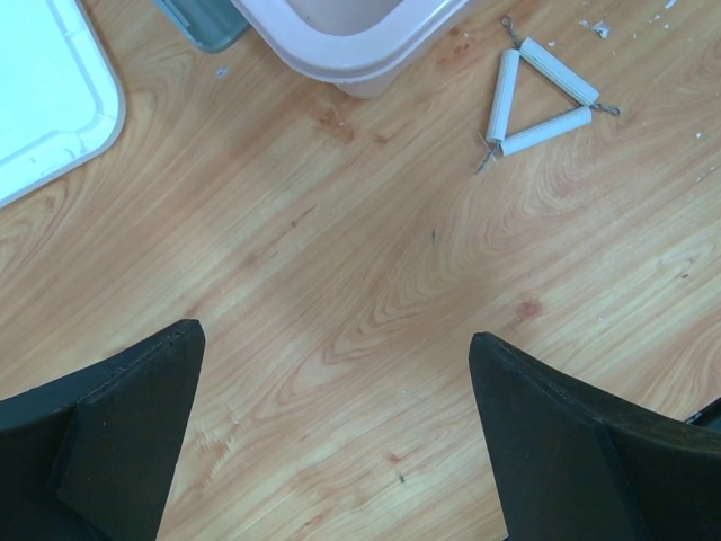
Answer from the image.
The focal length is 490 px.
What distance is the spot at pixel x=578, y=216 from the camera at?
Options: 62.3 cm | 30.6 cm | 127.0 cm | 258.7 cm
30.6 cm

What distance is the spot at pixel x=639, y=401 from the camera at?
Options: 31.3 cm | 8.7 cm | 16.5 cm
31.3 cm

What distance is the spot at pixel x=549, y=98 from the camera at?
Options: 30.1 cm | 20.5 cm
30.1 cm

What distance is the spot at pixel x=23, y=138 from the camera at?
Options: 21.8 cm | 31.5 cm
31.5 cm

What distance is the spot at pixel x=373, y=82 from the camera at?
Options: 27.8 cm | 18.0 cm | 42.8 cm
27.8 cm

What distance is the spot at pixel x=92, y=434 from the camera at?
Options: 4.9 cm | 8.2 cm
8.2 cm

